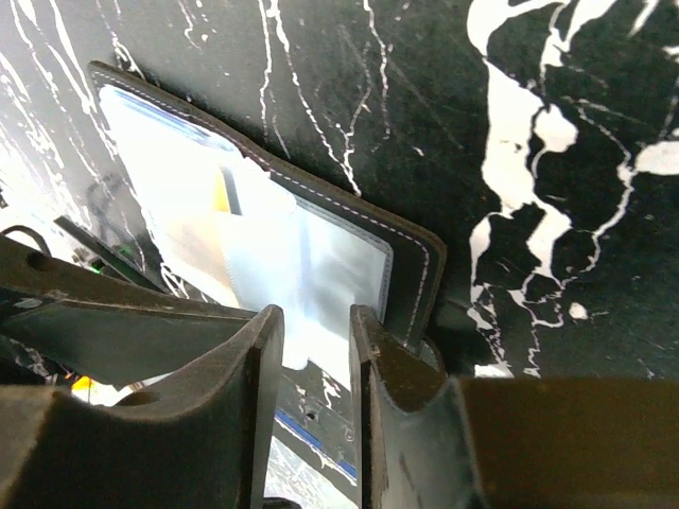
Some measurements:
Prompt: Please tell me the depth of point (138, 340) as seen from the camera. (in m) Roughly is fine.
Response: 0.16m.

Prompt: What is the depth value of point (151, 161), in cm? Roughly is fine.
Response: 18cm.

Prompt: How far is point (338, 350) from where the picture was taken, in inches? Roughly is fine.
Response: 7in.

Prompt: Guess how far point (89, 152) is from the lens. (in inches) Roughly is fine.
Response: 10in.

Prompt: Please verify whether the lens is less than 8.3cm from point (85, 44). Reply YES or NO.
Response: NO.

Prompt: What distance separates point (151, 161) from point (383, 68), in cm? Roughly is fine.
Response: 12cm.

